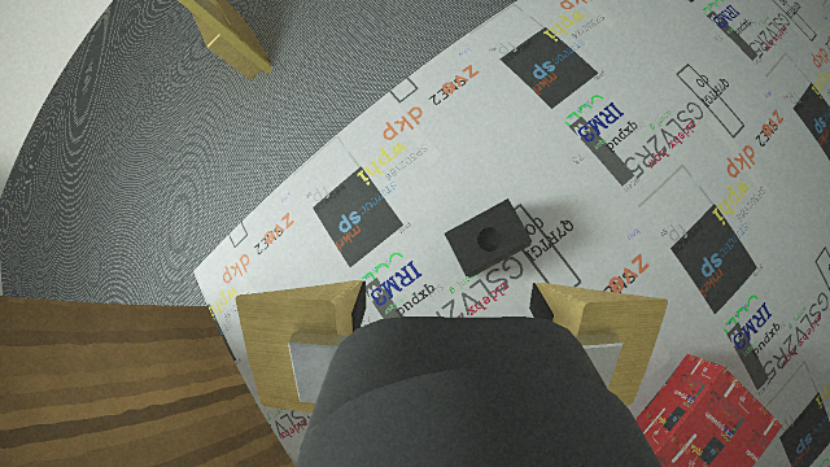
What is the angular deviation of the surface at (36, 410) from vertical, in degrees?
0 degrees
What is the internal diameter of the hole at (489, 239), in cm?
2.3 cm
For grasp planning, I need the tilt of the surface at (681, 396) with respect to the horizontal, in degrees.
90 degrees
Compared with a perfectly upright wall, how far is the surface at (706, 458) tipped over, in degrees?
90 degrees
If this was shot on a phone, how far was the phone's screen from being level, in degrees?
18 degrees
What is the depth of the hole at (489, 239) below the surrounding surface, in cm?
0.6 cm
